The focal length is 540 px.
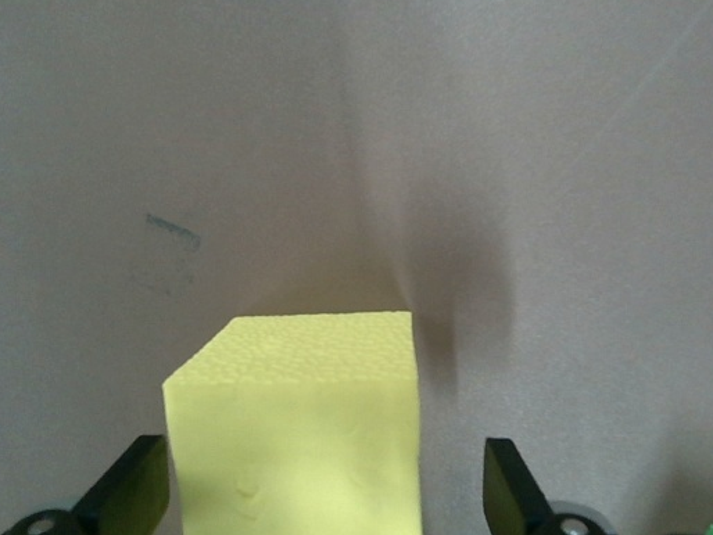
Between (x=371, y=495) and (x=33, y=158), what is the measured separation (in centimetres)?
15.4

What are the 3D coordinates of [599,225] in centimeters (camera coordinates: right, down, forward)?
(7.7, -1.3, 17.0)

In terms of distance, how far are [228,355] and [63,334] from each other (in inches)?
3.39

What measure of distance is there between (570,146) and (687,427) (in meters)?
0.102

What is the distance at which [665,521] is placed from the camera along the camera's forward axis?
184 mm

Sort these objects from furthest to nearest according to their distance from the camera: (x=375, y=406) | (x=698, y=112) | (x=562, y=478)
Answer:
(x=562, y=478) → (x=698, y=112) → (x=375, y=406)

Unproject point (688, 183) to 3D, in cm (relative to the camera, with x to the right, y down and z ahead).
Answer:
(10.3, -2.6, 16.5)

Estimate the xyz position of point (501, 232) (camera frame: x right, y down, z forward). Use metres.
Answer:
(0.047, -0.011, 0.172)

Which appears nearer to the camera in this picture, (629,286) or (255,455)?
(255,455)

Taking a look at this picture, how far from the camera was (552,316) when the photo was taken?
0.176 metres

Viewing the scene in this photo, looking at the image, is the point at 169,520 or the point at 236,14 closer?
the point at 236,14

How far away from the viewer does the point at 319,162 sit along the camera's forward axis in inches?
6.82

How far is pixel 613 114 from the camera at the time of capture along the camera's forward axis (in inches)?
6.44

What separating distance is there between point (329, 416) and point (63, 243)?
121 millimetres

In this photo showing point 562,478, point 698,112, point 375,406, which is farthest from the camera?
point 562,478

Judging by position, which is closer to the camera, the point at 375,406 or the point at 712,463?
the point at 375,406

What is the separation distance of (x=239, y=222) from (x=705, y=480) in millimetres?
180

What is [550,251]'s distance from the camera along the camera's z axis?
0.565ft

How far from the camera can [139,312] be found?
186 millimetres

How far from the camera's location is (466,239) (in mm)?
174

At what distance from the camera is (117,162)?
0.178 meters

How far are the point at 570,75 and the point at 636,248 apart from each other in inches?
2.29

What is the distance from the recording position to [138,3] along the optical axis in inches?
6.66
